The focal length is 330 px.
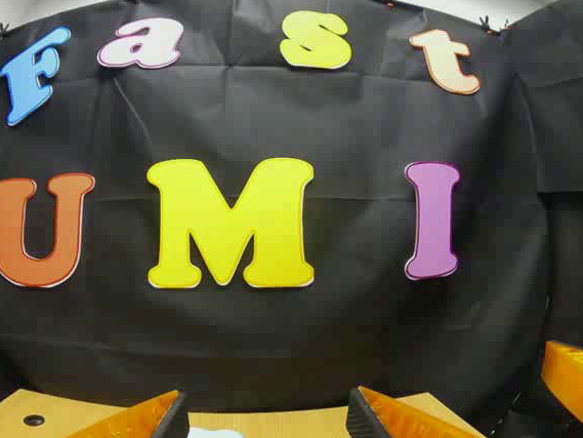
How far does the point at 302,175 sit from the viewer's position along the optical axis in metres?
0.668

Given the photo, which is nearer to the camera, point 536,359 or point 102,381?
point 102,381

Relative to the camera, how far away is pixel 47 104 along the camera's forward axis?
611mm

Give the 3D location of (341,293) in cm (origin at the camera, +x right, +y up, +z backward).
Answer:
(10.5, -17.3, -64.6)

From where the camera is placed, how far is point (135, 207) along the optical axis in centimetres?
61.5

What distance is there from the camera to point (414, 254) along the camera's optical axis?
67.3 cm

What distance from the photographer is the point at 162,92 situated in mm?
654

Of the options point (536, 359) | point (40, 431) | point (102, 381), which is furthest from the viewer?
point (536, 359)

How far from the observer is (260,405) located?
605mm

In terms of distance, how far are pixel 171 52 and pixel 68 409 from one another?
0.993m

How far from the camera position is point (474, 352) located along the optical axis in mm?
654

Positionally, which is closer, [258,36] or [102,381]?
[102,381]

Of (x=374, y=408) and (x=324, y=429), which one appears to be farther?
(x=324, y=429)

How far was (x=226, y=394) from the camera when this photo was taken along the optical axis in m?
0.596

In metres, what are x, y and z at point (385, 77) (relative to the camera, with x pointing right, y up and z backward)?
(0.241, 0.414, -0.737)

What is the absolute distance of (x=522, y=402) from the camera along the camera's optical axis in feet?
1.937

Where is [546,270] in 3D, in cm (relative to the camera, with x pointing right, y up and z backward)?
(71.3, -13.2, -68.9)

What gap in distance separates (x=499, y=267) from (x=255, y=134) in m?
0.680

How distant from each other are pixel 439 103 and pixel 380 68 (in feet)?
0.588

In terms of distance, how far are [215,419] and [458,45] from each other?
1.332 meters

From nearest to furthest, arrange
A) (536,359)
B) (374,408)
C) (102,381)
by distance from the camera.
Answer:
(374,408), (102,381), (536,359)

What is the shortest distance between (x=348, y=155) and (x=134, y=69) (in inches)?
22.18

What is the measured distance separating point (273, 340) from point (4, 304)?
0.665 meters
